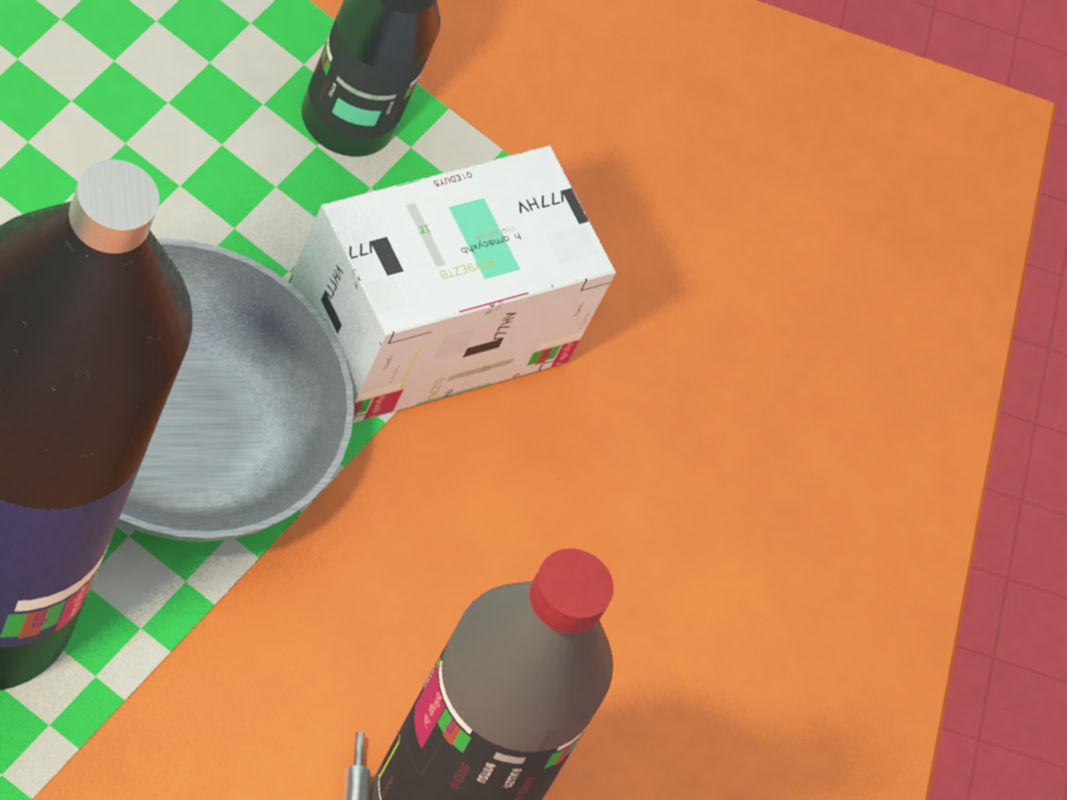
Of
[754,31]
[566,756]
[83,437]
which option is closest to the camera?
[83,437]

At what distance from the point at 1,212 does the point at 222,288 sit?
0.339 feet

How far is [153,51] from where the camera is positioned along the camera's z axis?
7.139ft

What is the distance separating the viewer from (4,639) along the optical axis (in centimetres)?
195.3

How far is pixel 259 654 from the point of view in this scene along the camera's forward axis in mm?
2037

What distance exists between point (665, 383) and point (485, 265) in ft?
0.428

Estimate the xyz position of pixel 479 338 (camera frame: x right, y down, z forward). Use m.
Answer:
(-0.023, -0.026, 2.085)

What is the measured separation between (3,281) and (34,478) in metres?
0.089

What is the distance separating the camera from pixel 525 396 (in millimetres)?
2138

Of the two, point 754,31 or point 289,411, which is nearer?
point 289,411

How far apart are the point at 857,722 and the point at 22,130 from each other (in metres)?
0.446

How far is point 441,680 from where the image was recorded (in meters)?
1.917

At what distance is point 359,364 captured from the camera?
6.795 ft

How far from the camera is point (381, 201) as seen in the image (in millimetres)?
2073

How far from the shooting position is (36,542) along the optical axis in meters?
1.885

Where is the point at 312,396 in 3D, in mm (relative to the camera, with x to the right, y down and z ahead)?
(-94, -2, 2085)

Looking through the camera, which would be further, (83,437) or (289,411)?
(289,411)
